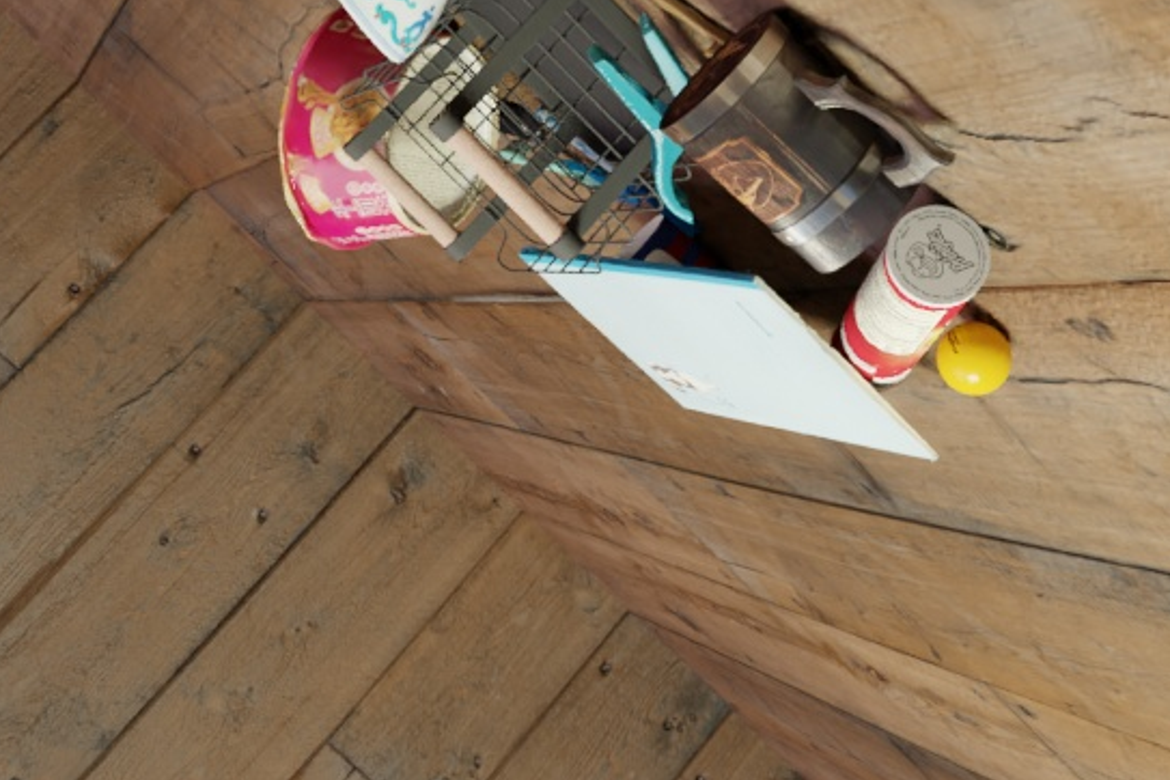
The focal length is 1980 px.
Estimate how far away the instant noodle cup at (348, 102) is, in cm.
137.8
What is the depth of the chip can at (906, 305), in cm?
108.7
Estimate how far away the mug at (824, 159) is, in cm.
95.8
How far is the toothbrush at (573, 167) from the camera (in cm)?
141.5
